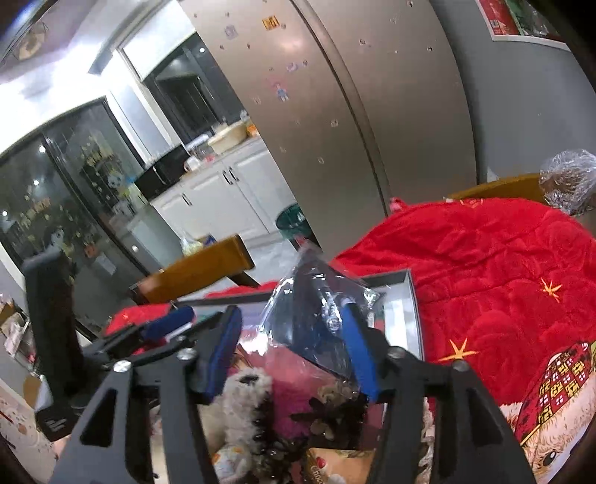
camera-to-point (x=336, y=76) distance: 66.2 cm
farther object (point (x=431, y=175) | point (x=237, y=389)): point (x=431, y=175)
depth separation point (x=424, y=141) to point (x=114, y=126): 74.6 cm
